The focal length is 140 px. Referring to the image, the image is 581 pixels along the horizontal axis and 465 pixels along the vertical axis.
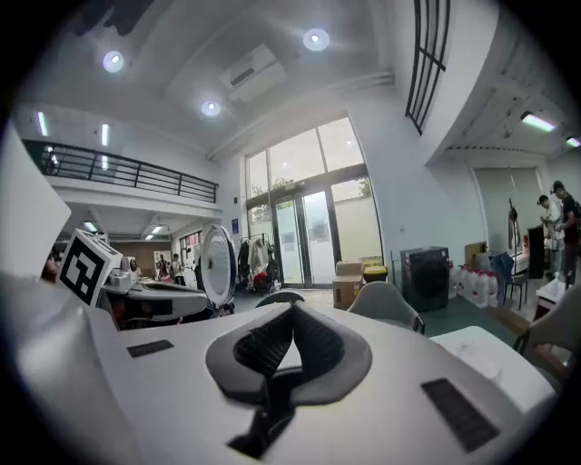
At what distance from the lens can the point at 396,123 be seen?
2946mm

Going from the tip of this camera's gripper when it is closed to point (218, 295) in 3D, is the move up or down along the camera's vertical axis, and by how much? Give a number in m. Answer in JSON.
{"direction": "down", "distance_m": 0.207}

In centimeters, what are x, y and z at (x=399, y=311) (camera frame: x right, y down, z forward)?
(96.4, 69.5, 98.8)

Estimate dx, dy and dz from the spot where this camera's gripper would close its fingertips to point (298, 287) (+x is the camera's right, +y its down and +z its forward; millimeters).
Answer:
(135, 1776, 4641)

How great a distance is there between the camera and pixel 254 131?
15.870ft

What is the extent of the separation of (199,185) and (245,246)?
382.4cm

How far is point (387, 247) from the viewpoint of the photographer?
3181 mm

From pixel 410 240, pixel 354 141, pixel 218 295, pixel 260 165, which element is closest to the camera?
pixel 218 295

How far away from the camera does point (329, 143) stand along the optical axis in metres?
4.298

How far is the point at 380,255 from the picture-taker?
3561 millimetres

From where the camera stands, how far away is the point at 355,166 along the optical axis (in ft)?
12.698

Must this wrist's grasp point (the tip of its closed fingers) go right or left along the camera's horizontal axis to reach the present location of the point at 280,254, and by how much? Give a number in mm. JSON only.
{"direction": "left", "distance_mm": 503}

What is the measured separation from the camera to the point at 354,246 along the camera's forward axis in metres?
3.934

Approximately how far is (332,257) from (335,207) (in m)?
1.583

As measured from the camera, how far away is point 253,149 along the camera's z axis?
569.5cm

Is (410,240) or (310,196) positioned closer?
(410,240)

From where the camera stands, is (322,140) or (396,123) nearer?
(396,123)

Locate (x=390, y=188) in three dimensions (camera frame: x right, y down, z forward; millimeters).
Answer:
(2587, -1286, 3170)

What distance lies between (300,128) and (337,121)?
1530 millimetres

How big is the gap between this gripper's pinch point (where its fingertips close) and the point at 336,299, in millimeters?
3315

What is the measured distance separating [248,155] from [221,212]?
3.070 meters

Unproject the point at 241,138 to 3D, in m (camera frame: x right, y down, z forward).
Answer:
(-2.313, -4.292, 5.104)

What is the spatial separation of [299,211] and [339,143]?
279.1 centimetres

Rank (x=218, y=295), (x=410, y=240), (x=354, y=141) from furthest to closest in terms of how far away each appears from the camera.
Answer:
(x=354, y=141), (x=410, y=240), (x=218, y=295)

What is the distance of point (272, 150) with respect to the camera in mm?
5395

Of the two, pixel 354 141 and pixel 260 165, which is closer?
pixel 354 141

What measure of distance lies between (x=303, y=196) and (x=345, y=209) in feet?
4.945
